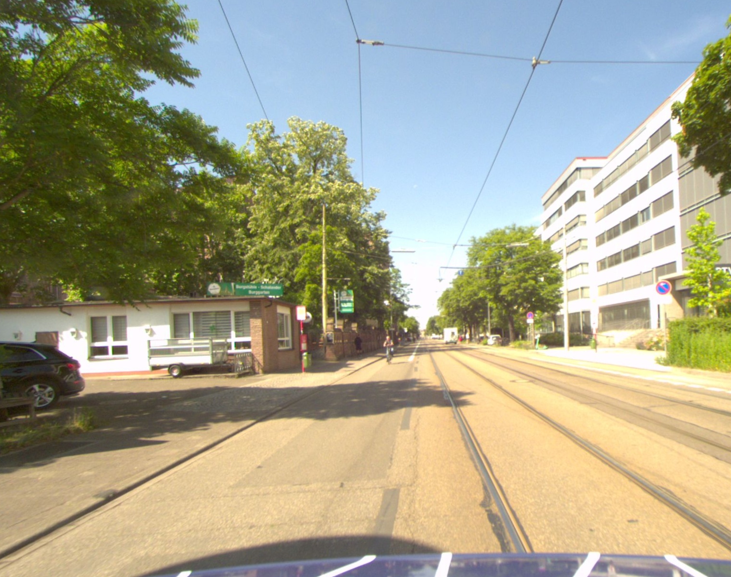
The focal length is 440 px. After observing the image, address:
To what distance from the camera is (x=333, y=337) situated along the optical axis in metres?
29.6

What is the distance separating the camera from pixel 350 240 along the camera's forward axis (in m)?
40.5

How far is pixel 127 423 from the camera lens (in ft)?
32.3

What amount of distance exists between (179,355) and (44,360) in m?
8.56

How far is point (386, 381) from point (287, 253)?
27260 millimetres

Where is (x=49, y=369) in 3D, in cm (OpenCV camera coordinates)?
(-735, 202, 1192)

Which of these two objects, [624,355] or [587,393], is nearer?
[587,393]

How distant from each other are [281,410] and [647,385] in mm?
9853

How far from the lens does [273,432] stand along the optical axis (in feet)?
27.5

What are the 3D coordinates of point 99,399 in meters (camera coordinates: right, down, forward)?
(-7.69, 3.39, 14.45)

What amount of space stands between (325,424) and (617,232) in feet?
155

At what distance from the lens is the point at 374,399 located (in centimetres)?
1168

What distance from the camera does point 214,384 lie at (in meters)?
17.1

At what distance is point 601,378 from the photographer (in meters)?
13.0

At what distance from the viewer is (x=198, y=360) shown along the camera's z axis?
18824mm

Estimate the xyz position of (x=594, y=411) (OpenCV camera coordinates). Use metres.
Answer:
(4.59, 2.44, 7.86)

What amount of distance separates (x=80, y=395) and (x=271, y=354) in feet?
29.8

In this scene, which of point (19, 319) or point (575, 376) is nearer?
point (575, 376)

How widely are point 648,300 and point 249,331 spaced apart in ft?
120

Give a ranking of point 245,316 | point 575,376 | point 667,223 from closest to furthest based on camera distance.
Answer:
point 575,376 < point 245,316 < point 667,223

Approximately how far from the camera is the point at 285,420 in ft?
31.7

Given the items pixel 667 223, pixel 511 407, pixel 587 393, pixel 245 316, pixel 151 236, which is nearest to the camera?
pixel 511 407

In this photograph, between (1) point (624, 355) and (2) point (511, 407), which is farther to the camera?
(1) point (624, 355)
